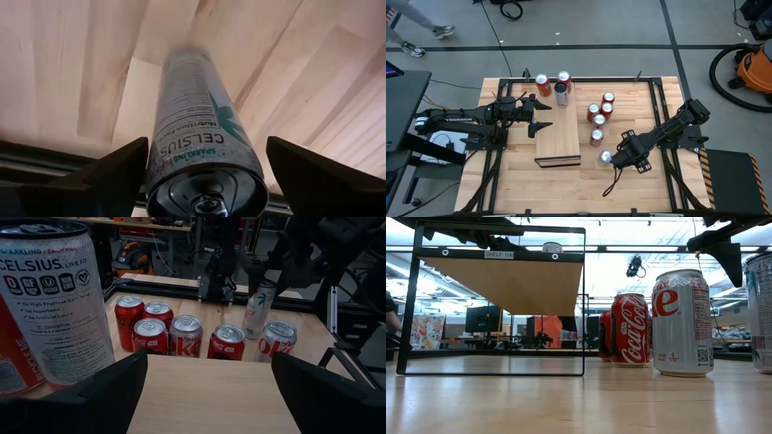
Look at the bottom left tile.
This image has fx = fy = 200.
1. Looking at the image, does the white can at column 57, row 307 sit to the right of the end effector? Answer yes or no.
No
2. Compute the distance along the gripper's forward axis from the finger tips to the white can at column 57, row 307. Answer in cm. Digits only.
1.9
